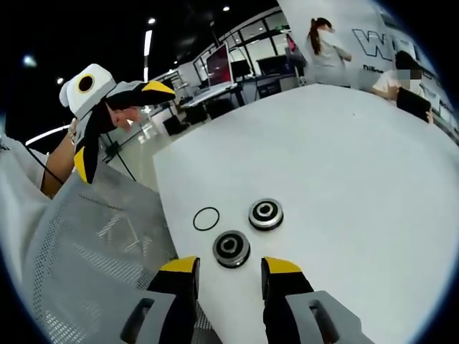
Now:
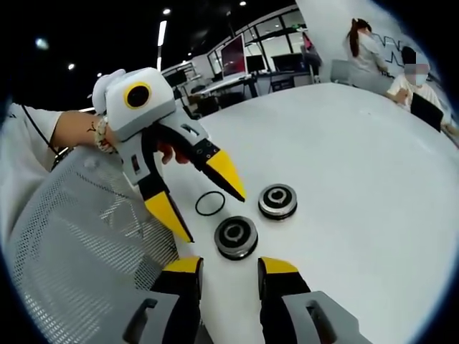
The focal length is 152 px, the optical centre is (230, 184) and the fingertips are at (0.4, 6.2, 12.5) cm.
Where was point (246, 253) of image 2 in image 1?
[241, 261]
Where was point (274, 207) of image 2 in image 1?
[263, 220]
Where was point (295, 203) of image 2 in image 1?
[282, 214]
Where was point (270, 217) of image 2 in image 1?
[260, 229]
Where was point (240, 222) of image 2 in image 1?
[234, 236]
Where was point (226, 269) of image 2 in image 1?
[225, 276]
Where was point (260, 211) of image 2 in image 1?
[251, 224]
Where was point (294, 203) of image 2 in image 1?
[280, 215]
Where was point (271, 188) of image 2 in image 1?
[259, 203]
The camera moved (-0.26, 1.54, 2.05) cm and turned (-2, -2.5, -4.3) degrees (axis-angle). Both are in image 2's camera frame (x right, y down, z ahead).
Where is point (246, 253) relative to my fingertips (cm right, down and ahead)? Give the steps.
Match in image 1: (241, 261)
Lens distortion: small
Corrected for the turn = (241, 261) rotated by (2, 2.5, 4.3) degrees = (242, 256)
Disparity in x = 242 - 246 = -4 px, too small to triangulate
Depth by eye ≈ 13.0 cm
Right of the camera ≈ 1.5 cm
Down from the camera ≈ 6.3 cm
From the fingertips = (right, down, depth) - fingertips = (1.5, 6.3, 13.0) - (0.4, 6.2, 12.5) = (1.1, 0.1, 0.5) cm
Between the fingers? yes
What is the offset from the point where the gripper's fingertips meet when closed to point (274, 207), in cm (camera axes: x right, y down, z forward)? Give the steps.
Match in image 1: (263, 220)
Lens distortion: too large to triangulate
Depth by eye ≈ 15.0 cm
Right of the camera ≈ 4.5 cm
Down from the camera ≈ 2.4 cm
From the fingertips = (right, down, depth) - fingertips = (4.5, 2.4, 15.0) - (0.4, 6.2, 12.5) = (4.1, -3.8, 2.5) cm
Between the fingers? no
